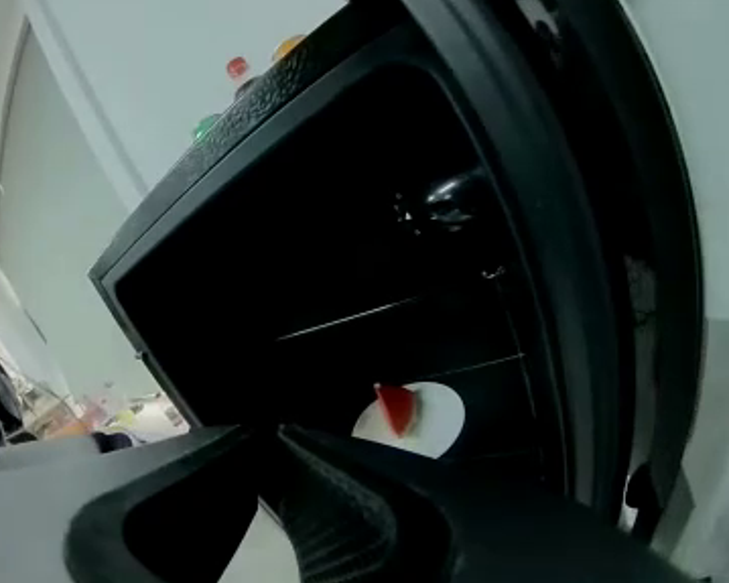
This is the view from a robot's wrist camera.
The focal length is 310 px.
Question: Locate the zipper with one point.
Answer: Can't see any zipper

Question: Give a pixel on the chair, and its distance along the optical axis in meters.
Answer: No chair in this image

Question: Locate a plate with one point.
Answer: (411, 417)

